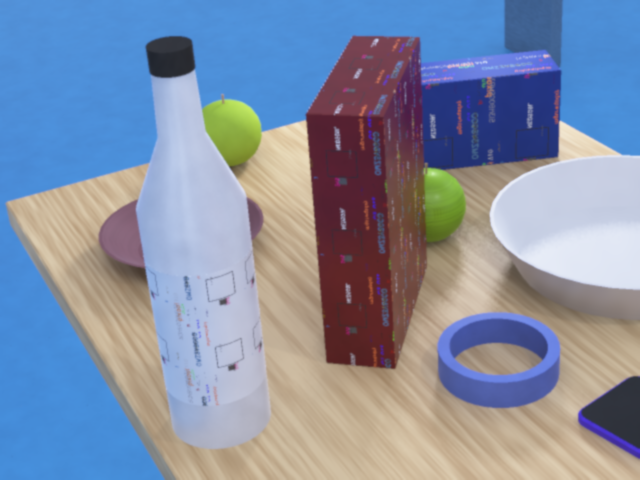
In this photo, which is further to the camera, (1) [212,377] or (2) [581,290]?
(2) [581,290]

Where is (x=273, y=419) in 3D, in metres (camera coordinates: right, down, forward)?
(-0.035, 0.136, 0.904)

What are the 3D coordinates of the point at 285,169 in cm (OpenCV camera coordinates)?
(-3.7, -7.5, 127.2)

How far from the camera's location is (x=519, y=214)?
1107mm

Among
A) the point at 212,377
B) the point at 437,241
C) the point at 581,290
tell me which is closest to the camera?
the point at 212,377

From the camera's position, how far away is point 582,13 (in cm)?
382.8

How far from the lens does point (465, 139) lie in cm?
122.9

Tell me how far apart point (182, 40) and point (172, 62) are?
22 mm

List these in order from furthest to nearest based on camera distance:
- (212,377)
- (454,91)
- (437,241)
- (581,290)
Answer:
(454,91) → (437,241) → (581,290) → (212,377)

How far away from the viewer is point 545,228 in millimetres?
1116

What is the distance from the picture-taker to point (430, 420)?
89.0 centimetres

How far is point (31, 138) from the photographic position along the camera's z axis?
10.766 ft

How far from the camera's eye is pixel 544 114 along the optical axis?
122.4 centimetres

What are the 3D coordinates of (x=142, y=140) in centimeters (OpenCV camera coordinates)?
(-47.9, -26.9, 321.8)

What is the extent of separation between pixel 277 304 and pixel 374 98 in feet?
0.82

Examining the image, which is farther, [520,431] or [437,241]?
[437,241]

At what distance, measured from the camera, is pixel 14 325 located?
97.08 inches

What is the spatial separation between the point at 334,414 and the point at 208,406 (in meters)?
0.10

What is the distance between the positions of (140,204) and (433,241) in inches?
14.78

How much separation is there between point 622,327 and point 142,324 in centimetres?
40.5

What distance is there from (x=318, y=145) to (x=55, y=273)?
36.8 cm

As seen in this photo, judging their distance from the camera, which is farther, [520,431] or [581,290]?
[581,290]

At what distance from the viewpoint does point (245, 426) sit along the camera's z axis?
877 mm
